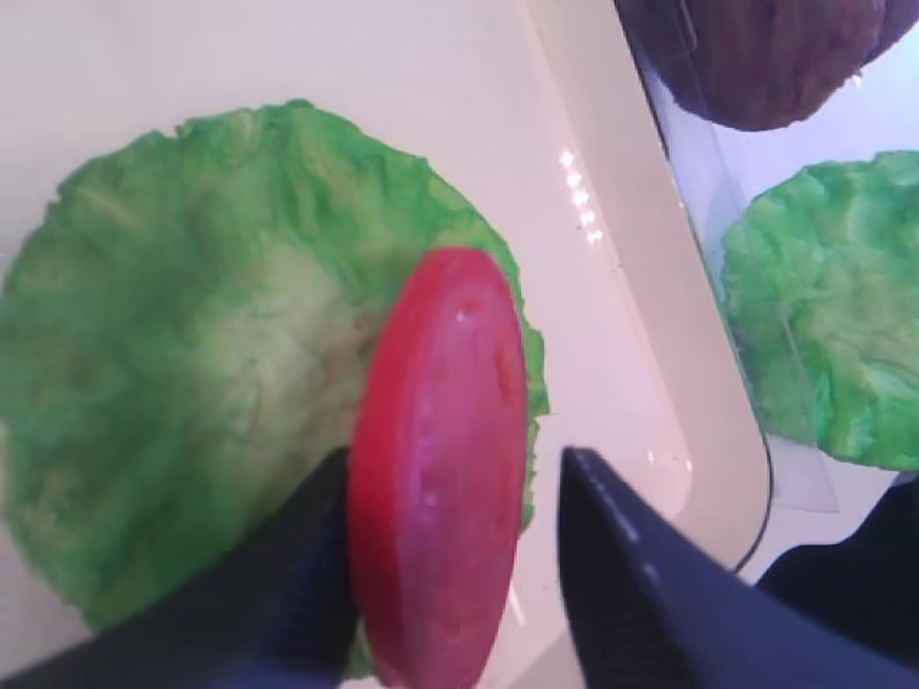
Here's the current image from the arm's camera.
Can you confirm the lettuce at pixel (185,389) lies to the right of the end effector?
no

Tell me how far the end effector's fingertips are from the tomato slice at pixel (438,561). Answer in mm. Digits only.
19

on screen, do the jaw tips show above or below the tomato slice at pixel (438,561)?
above

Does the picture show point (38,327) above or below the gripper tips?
above

